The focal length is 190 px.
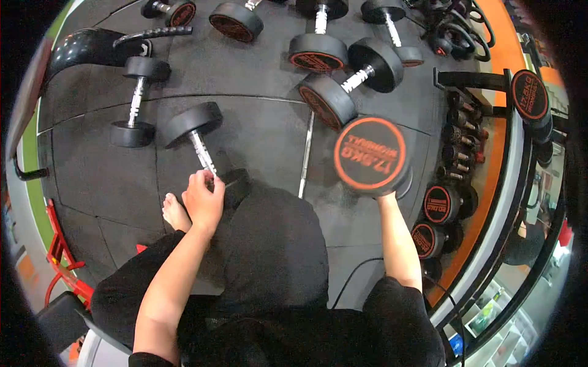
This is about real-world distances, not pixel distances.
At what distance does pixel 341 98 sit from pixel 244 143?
304 mm

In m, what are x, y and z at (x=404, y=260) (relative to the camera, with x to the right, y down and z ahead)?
(0.255, 0.172, 0.344)

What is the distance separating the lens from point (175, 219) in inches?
21.23

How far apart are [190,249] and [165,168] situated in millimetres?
370

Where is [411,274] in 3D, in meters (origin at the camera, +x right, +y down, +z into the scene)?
(0.261, 0.197, 0.315)

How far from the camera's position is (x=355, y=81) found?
0.421 metres

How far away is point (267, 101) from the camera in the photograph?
0.518 metres

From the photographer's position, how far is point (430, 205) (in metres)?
0.652

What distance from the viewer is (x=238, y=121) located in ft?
1.721

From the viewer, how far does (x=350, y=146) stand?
37.5 cm

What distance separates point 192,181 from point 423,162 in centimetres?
81.3

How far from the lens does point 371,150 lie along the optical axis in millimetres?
349

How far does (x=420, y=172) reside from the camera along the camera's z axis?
650 millimetres

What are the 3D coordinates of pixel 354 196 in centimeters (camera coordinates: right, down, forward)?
(22.3, 4.0, 64.0)

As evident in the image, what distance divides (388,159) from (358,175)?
0.232 feet

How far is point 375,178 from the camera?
33.3 centimetres
